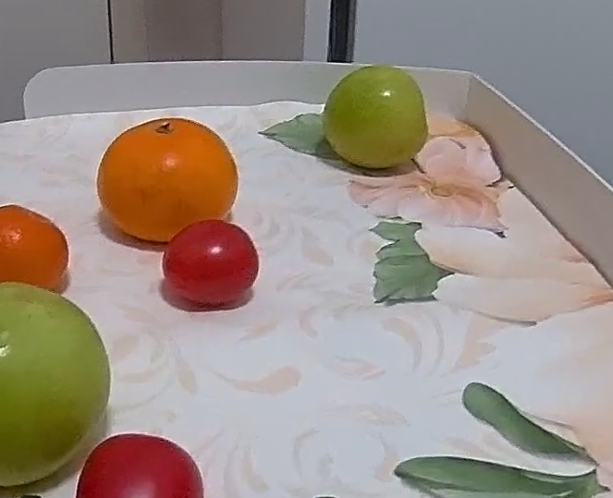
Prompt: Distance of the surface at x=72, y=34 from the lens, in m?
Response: Around 1.154 meters.

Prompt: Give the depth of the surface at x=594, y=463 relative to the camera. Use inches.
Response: Close to 7.5 inches.

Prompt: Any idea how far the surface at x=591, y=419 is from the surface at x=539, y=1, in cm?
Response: Around 36.9 centimeters.

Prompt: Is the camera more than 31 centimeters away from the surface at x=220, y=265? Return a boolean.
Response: False

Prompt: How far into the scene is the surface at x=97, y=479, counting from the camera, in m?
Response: The surface at x=97, y=479 sits about 0.141 meters away.

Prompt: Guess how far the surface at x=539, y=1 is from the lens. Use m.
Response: I'd estimate 0.475 meters.

